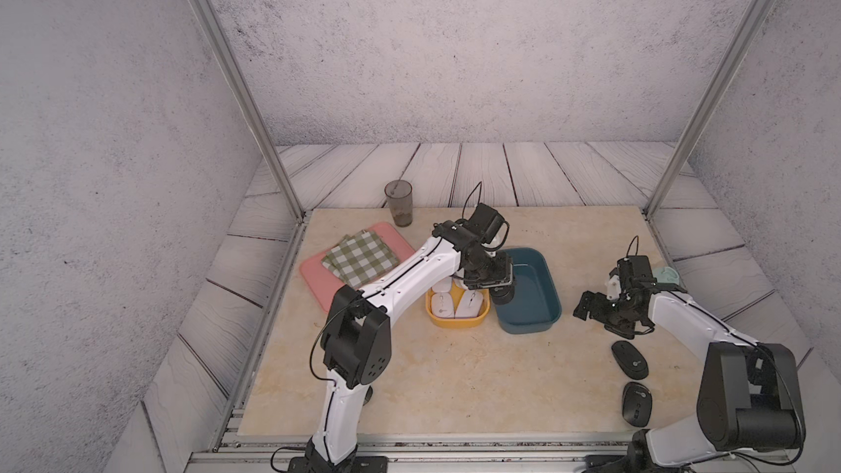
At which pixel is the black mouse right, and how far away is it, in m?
(636, 398), 0.824 m
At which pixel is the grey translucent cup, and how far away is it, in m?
(399, 192), 1.180 m
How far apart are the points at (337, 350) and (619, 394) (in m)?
0.660
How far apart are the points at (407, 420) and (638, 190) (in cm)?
98.9
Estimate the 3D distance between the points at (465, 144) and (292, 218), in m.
0.643
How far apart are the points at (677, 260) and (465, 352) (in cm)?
72.7
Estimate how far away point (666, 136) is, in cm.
106.6
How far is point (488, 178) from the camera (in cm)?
117.8
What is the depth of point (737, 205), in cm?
89.9
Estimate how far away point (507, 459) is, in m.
0.779
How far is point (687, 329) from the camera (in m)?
0.557
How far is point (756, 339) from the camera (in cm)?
85.0
